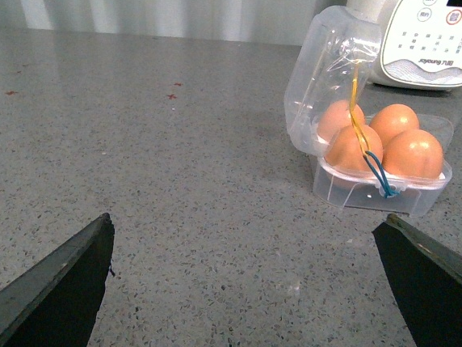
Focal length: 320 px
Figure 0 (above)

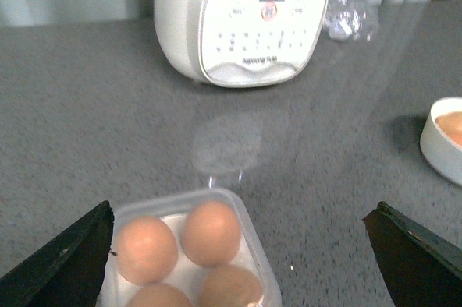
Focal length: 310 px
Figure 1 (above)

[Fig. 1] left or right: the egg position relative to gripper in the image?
left
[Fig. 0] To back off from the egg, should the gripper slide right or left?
left
